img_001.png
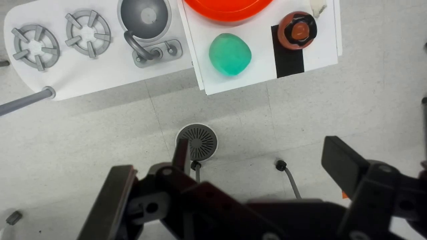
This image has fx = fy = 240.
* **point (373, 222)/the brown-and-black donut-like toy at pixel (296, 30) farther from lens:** The brown-and-black donut-like toy at pixel (296, 30).
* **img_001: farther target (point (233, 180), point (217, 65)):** Point (233, 180).
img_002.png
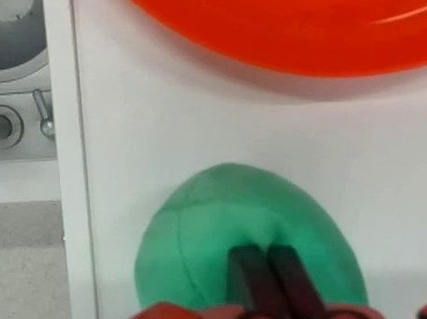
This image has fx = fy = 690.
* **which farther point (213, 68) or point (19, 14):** Point (19, 14).
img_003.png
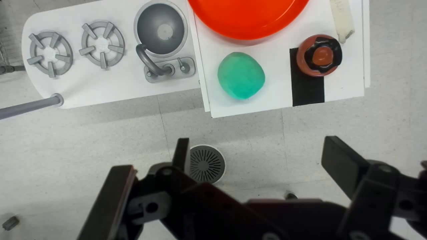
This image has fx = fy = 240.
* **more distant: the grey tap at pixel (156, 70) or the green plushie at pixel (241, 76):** The grey tap.
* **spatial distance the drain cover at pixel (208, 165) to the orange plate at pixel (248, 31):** 98 cm.
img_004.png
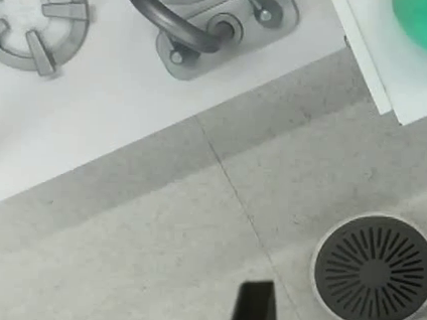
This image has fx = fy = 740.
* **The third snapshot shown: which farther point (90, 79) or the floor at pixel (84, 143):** The floor at pixel (84, 143).
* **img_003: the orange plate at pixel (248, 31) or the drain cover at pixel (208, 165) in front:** The orange plate.
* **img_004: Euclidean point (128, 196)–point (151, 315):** 24 cm.
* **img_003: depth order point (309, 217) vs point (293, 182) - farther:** Point (293, 182).
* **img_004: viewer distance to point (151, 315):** 142 cm.
